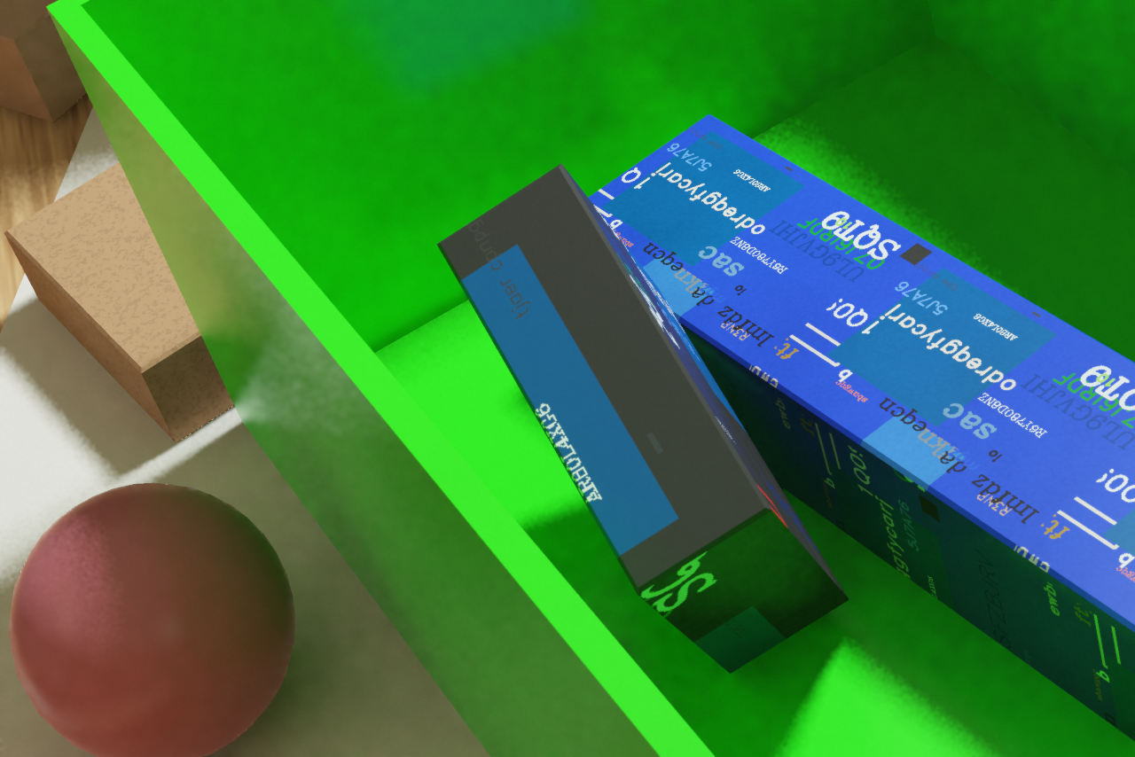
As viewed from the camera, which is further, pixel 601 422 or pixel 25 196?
pixel 25 196

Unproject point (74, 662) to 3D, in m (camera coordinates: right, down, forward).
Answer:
(-0.094, 0.054, 0.501)

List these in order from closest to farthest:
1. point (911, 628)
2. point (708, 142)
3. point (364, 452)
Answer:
point (364, 452) < point (911, 628) < point (708, 142)

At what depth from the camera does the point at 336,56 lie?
1.851 ft

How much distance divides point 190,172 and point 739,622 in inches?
5.17

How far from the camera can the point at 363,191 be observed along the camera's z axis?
23.07 inches

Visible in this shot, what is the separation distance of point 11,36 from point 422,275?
16.7 cm

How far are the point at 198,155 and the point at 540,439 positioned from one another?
0.415ft

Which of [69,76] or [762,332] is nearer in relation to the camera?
[762,332]

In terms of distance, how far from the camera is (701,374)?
1.634 ft

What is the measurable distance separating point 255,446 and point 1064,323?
0.195 metres

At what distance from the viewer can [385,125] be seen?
0.579 m

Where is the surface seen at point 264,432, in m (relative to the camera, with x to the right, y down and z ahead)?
(-0.067, 0.012, 0.578)

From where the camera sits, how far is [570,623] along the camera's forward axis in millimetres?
372

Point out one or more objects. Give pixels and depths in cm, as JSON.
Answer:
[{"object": "box", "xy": [640, 424], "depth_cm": 45.9}]

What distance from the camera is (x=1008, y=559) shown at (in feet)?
1.556

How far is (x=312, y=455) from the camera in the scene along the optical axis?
1.712 ft

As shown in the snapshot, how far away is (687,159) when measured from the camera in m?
0.575
